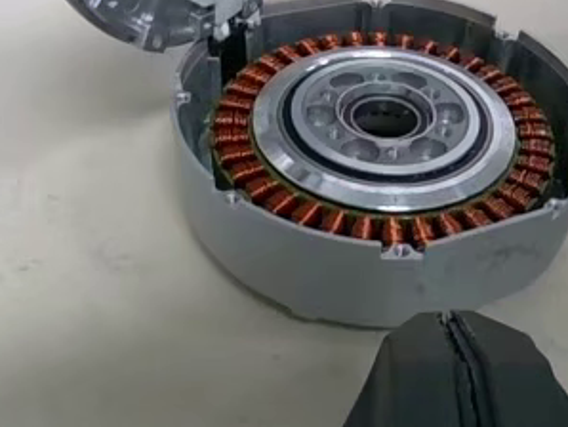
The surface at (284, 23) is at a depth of 19.3 cm.
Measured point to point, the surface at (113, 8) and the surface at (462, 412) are 11.2 cm apart.
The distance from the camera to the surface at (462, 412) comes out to 6.8 cm.
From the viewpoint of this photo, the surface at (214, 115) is 17.4 cm away.
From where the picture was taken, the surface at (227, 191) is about 14.5 cm away.
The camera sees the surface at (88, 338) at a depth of 15.4 cm.
